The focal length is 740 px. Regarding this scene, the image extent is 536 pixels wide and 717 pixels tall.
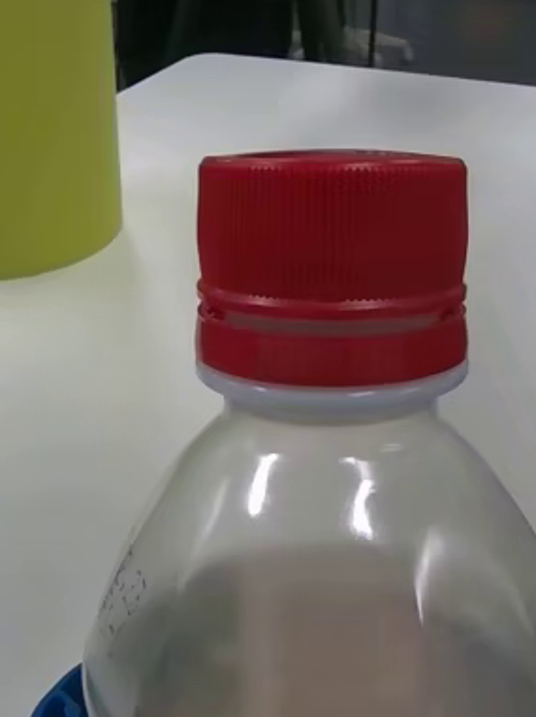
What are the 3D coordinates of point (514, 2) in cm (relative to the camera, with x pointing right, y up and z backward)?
(178.0, 256.3, -534.3)

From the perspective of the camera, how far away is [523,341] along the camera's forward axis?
1.423ft

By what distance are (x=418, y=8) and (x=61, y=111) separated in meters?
5.370

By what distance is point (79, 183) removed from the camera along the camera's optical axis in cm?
50.0

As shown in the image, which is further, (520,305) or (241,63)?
(241,63)

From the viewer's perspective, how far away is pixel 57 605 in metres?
0.289

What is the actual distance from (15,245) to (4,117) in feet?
0.268

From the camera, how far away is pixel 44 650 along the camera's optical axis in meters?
0.273

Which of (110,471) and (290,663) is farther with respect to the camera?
(110,471)

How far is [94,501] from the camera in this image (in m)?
0.336

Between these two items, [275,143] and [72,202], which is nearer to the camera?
[72,202]

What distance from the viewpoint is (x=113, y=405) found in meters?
0.393

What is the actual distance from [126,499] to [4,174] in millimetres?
236

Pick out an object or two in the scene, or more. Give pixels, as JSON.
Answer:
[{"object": "plastic bottle", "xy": [331, 556]}]

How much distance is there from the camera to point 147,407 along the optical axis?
391 mm

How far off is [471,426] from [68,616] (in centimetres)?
21.0

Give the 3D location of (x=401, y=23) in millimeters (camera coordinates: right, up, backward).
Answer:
(860, 2138, -4804)

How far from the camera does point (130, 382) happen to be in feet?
1.341
